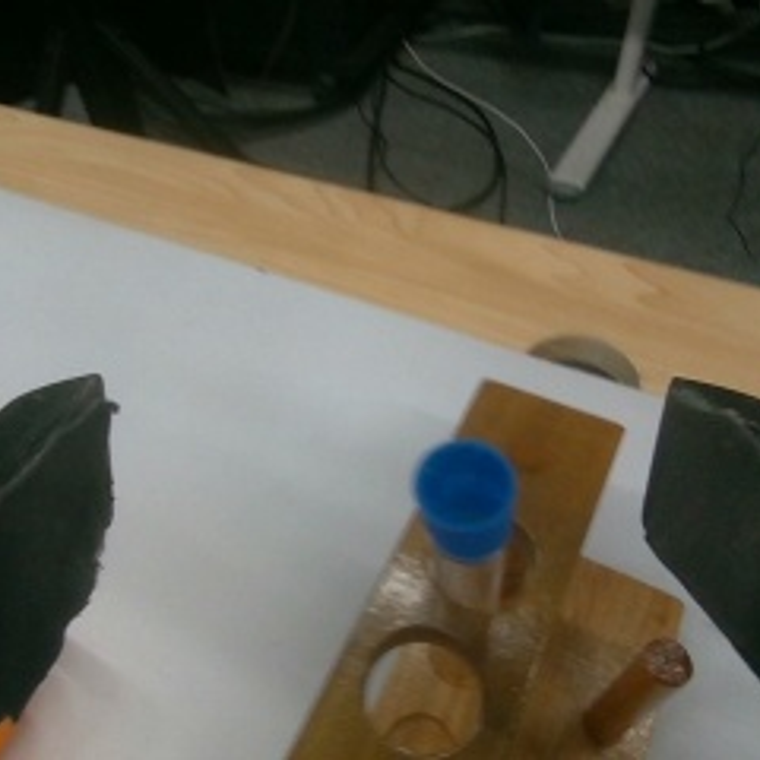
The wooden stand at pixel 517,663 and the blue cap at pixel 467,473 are 4.4 cm apart.
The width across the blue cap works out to 1.5 cm.
